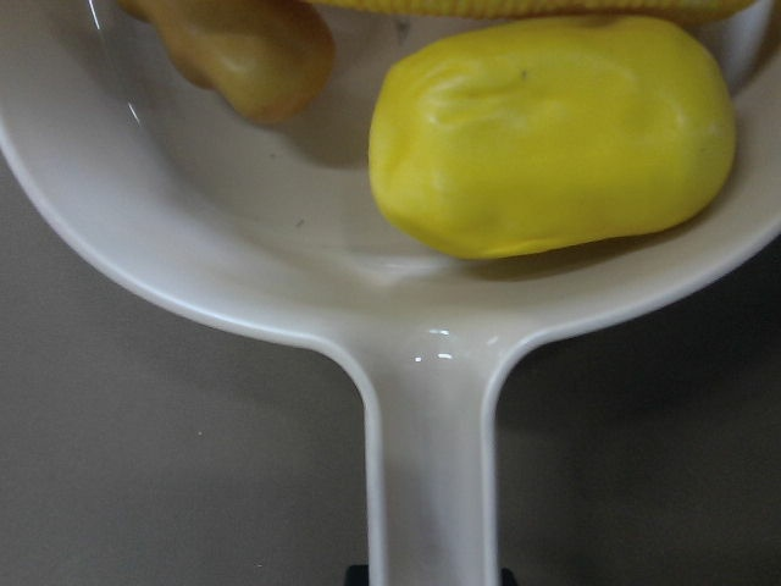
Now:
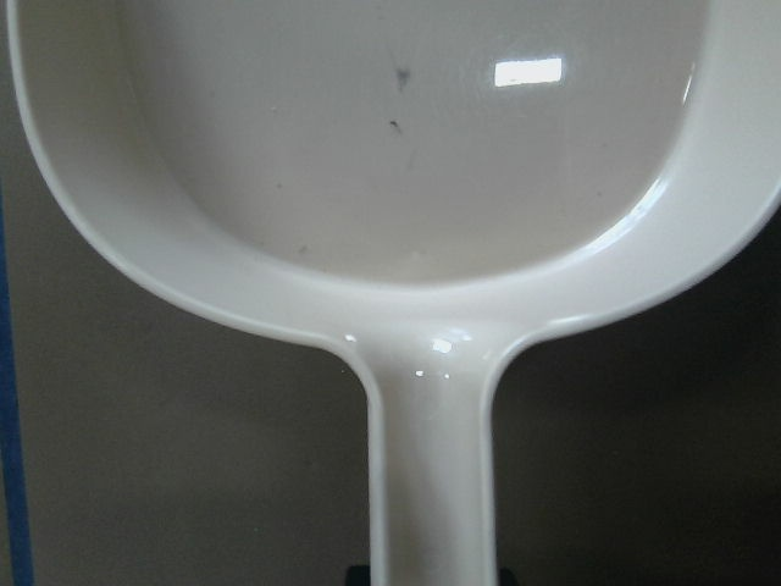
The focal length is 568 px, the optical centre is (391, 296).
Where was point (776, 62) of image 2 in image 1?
out of view
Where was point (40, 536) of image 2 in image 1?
out of view
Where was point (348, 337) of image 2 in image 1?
moved
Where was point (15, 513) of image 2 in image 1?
out of view
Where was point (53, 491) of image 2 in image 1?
out of view
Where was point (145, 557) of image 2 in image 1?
out of view
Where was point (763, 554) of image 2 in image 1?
out of view
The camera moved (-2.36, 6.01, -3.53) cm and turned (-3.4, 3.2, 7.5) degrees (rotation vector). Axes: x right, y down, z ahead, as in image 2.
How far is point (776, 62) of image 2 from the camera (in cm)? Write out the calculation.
Match in image 1: out of view, so can't triangulate
Depth ~ 16.7 cm
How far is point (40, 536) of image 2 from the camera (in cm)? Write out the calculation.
Match in image 1: out of view, so can't triangulate
Depth ~ 25.5 cm
